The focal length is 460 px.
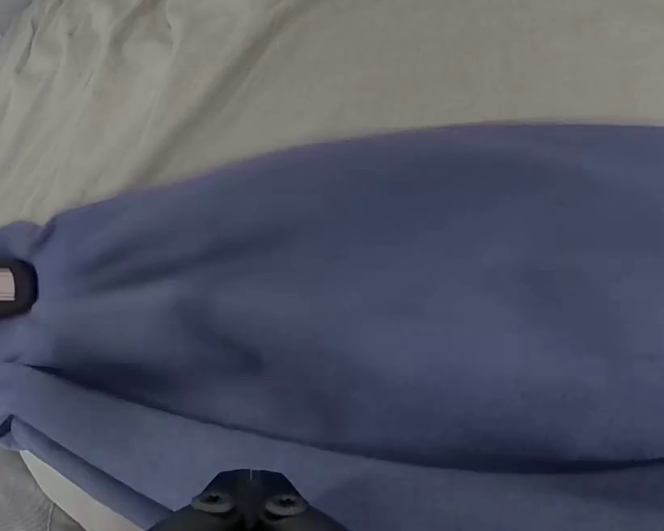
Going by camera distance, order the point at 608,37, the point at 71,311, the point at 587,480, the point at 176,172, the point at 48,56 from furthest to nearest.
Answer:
the point at 48,56 > the point at 176,172 > the point at 71,311 > the point at 608,37 > the point at 587,480

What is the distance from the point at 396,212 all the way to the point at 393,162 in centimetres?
1.9

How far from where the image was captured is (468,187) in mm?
152

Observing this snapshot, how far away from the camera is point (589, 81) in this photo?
0.153 m

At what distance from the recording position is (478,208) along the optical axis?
0.489ft

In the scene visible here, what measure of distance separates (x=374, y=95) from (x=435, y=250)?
82 mm

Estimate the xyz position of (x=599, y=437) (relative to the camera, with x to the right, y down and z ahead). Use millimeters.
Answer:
(75, 45, 108)

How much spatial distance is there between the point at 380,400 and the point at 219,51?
0.732 feet

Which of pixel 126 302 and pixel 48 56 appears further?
pixel 48 56

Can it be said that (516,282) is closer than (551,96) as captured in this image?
Yes

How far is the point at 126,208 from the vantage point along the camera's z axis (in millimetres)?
210

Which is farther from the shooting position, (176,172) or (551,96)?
(176,172)

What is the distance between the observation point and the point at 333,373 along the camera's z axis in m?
0.147

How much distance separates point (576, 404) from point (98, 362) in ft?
0.603

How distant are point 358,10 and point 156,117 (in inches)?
5.22

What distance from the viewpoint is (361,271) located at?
158 millimetres

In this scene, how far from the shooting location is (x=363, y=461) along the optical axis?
0.131m

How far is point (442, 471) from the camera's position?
120 millimetres

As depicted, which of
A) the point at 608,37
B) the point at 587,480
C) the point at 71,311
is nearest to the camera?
the point at 587,480

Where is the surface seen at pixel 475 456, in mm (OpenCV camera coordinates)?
(42, 53, 121)

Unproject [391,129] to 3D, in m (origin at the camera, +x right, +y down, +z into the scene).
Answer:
(0.025, -0.054, 0.180)

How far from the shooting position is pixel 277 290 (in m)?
0.167

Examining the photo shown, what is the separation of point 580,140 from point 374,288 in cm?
8.9
